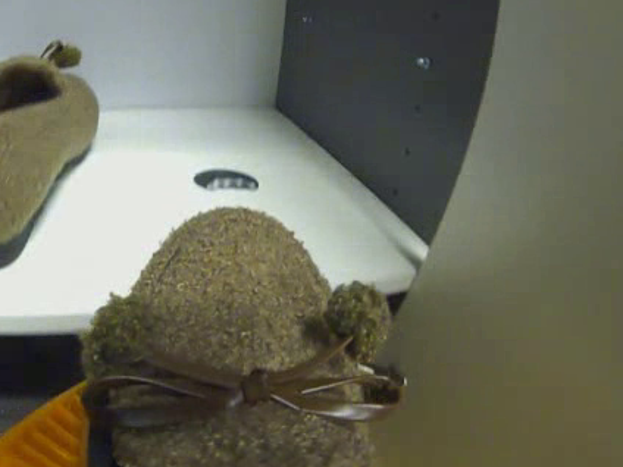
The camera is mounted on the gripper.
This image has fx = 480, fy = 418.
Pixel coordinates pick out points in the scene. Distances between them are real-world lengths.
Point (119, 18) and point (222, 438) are 38.8 cm apart.
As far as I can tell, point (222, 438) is 10.6 cm from the camera.
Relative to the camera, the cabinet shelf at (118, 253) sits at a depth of 22.4 cm.
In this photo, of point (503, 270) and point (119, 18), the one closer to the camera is point (503, 270).
